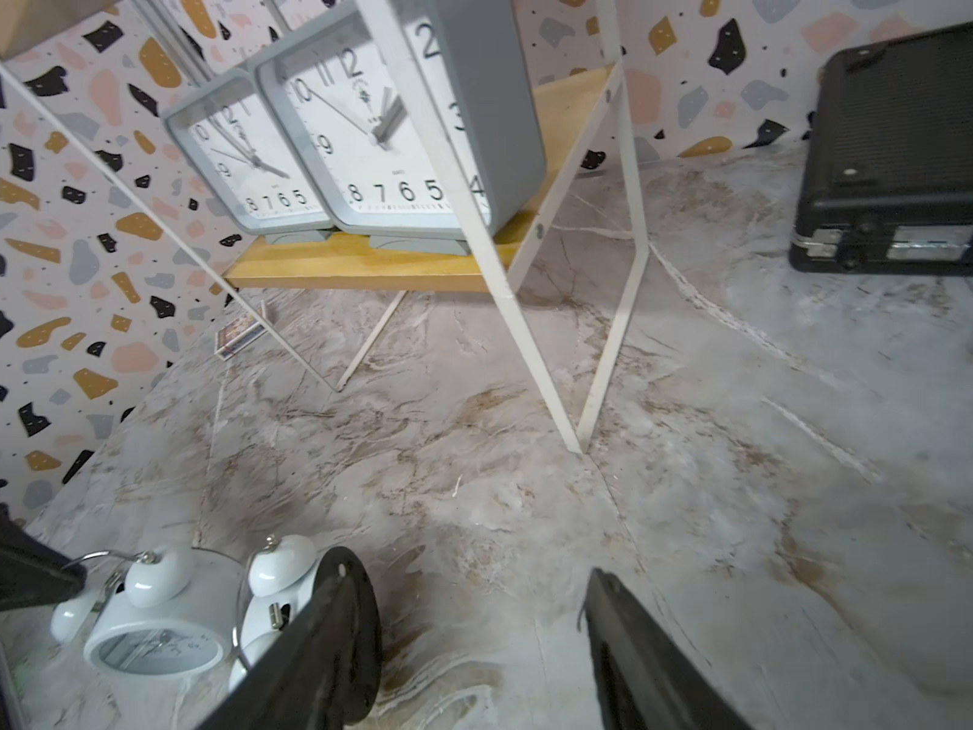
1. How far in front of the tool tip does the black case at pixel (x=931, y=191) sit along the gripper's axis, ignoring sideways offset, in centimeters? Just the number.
19.7
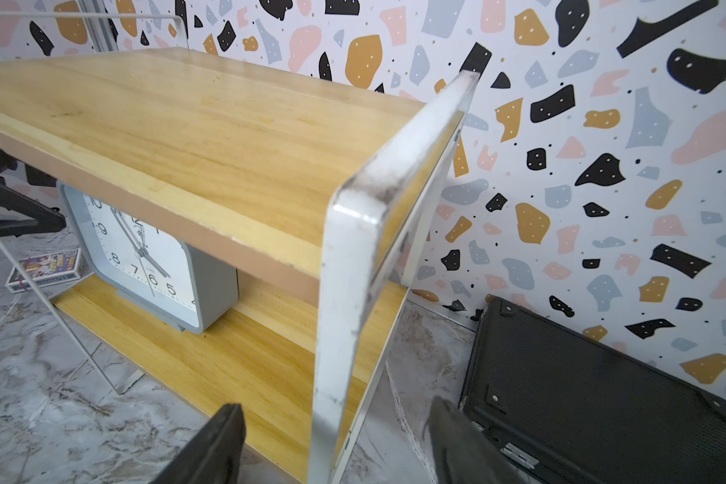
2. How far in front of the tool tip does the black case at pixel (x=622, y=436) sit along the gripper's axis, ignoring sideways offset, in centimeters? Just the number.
14.3
